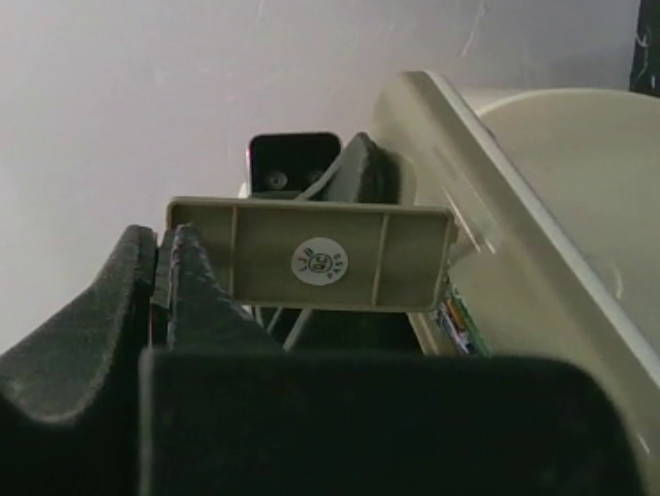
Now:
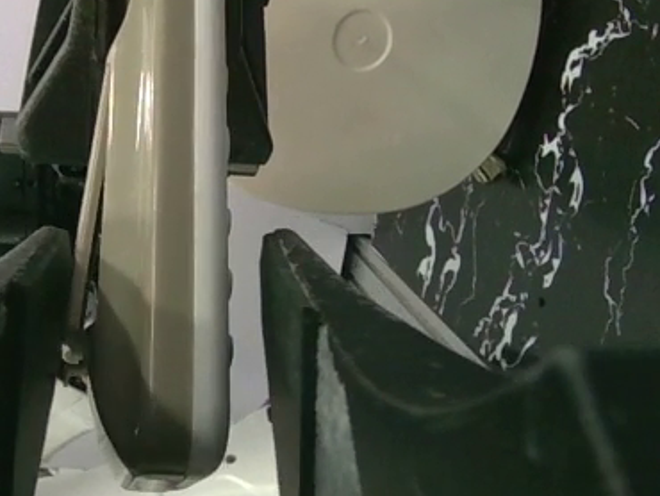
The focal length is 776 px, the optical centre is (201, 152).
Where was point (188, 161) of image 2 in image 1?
moved
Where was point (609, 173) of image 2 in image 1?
out of view
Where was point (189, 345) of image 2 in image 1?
moved
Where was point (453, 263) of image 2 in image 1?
out of view
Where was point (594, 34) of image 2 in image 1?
out of view
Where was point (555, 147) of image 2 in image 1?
out of view
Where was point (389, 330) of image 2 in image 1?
on the gripper
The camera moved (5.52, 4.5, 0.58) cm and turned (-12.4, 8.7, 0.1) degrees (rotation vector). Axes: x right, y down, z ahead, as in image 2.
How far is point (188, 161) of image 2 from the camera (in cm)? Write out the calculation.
Same point in image 1: it moved, so can't triangulate
Depth by eye ~ 13.0 cm
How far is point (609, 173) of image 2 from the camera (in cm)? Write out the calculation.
Same point in image 1: out of view, so can't triangulate
Depth by eye ~ 43.2 cm
